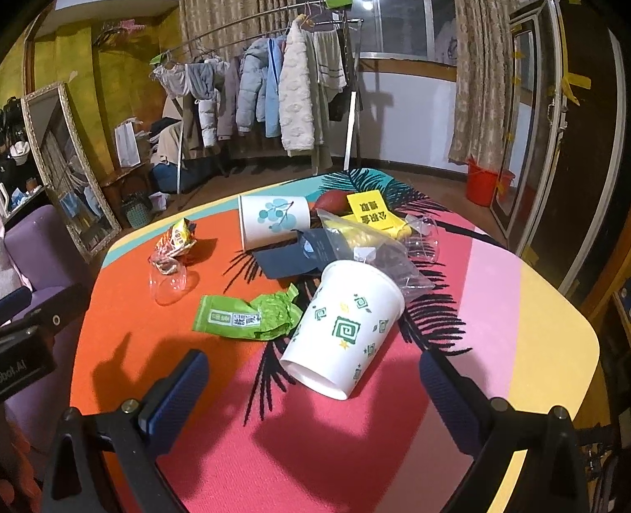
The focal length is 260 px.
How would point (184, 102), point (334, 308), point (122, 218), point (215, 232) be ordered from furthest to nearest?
point (122, 218) > point (184, 102) > point (215, 232) > point (334, 308)

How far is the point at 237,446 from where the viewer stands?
0.14 metres

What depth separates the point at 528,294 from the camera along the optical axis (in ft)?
0.75

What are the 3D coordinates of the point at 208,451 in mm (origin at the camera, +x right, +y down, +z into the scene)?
(-79, 140, 132)

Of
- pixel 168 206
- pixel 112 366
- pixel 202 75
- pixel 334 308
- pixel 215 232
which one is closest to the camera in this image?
pixel 334 308

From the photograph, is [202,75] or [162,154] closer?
[202,75]

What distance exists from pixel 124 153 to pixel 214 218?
80.24 inches

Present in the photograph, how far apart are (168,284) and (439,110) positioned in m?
2.19

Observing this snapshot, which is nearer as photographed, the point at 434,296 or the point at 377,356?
the point at 377,356

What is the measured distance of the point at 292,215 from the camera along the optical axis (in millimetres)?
302

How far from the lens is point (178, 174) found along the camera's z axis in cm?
170.7

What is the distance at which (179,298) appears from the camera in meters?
0.26

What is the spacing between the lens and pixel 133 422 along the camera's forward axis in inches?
1.94

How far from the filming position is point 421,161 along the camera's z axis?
1975mm

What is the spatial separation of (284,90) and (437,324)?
1076mm

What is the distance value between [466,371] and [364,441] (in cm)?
10.4

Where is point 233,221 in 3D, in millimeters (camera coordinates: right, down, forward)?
(-132, -58, 395)

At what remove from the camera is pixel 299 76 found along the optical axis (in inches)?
34.08

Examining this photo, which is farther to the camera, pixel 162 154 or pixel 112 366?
pixel 162 154

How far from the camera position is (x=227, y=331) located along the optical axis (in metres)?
0.20

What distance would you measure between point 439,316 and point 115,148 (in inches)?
102.82

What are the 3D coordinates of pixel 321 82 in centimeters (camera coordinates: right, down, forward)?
(2.6, -79.3, 95.8)

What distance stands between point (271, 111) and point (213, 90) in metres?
0.41
